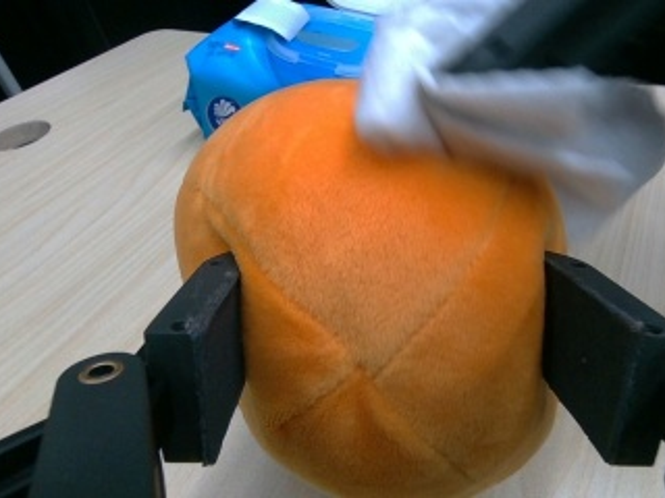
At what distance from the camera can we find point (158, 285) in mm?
251

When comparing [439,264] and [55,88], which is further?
[55,88]

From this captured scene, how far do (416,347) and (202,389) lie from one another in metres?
0.035

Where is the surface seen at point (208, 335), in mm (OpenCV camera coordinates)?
(-19, 13, 70)

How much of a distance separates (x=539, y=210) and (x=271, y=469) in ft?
0.466

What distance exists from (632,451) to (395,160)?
0.207 ft

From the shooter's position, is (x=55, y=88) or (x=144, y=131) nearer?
(x=144, y=131)

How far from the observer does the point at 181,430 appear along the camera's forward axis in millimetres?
70

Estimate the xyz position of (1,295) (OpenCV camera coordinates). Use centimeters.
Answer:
(-18.5, 2.6, 25.8)

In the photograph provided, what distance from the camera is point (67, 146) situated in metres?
0.374

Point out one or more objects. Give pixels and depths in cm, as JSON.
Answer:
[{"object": "orange plush ball", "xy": [368, 289], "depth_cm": 7.7}]

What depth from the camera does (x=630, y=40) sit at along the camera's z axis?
0.216 feet

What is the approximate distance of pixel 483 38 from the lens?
0.065 metres

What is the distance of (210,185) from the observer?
3.66 inches

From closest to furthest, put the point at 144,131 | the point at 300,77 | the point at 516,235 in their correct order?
1. the point at 516,235
2. the point at 300,77
3. the point at 144,131

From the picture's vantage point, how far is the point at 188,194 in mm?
100

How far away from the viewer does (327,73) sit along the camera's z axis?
28.6cm

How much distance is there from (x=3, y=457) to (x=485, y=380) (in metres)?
0.074
